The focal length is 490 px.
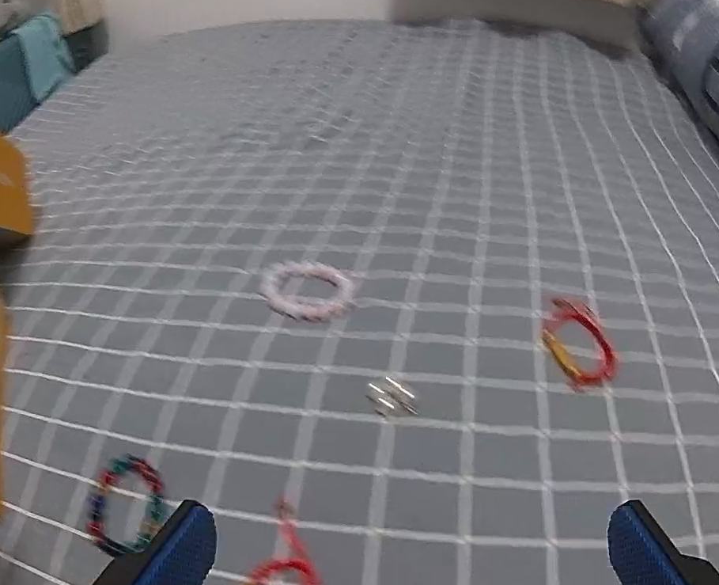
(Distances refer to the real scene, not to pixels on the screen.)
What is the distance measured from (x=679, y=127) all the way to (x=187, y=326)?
853 millimetres

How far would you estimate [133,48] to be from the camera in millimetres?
1111

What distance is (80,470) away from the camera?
27.9cm

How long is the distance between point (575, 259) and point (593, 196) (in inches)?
6.07

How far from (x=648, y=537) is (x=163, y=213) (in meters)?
0.554

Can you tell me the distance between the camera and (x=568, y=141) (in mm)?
652

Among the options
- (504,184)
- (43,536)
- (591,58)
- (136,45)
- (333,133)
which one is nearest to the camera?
(43,536)

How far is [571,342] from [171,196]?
1.561 ft

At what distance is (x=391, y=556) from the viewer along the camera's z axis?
231mm

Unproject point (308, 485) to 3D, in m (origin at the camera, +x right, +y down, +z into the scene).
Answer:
(-0.032, 0.110, 0.266)

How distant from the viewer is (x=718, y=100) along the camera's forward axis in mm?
599

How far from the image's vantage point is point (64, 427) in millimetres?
305

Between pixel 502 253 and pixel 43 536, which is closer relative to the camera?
pixel 43 536

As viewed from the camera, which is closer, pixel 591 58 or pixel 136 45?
pixel 591 58

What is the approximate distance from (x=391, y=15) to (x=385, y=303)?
95.5 centimetres

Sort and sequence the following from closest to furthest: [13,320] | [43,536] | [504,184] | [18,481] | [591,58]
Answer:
[43,536] → [18,481] → [13,320] → [504,184] → [591,58]

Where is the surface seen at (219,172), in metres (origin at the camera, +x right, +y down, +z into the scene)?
(-0.182, -0.159, 0.603)

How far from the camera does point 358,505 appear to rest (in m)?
0.255

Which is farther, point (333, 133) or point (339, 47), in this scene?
point (339, 47)

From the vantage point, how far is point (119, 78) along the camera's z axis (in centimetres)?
99.1

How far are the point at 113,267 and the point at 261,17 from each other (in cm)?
93.8

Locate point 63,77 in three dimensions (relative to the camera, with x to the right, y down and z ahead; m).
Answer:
(-0.823, -0.622, 1.076)

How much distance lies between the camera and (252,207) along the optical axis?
522 millimetres
